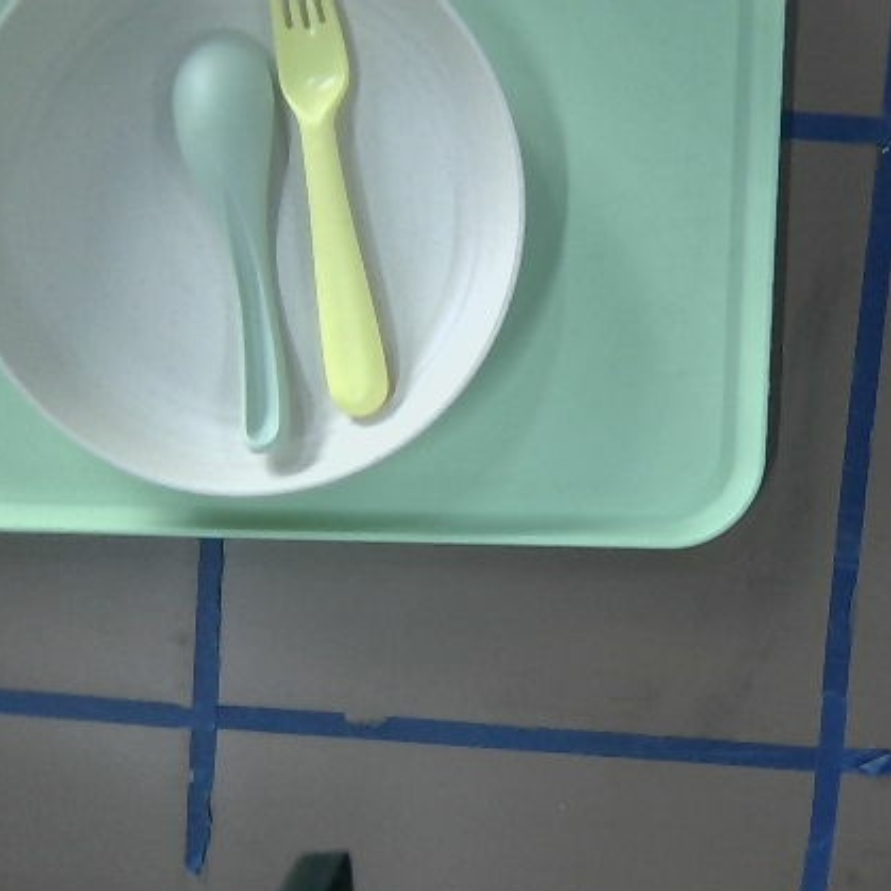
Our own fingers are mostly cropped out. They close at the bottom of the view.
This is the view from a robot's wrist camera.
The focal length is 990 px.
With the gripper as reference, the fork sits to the left.
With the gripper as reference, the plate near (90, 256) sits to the left.
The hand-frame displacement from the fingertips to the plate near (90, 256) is 189 mm to the left, 130 mm up and 209 mm forward.
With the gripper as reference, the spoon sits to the left.
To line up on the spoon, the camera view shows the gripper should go up.
